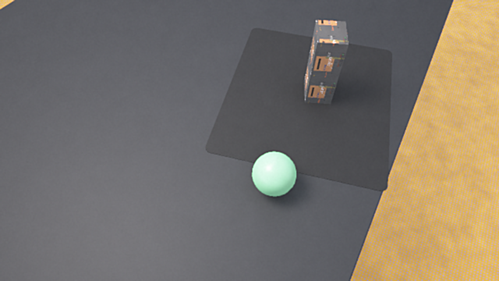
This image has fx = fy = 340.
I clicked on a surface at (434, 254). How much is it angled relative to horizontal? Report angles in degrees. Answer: 0
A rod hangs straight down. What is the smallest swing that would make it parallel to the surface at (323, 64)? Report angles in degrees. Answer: 0
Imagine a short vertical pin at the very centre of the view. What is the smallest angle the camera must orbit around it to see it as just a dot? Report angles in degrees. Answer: 35
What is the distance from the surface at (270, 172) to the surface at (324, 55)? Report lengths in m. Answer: 0.212
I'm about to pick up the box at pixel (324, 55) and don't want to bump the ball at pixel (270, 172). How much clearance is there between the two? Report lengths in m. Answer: 0.150
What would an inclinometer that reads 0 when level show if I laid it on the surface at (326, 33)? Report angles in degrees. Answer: 0
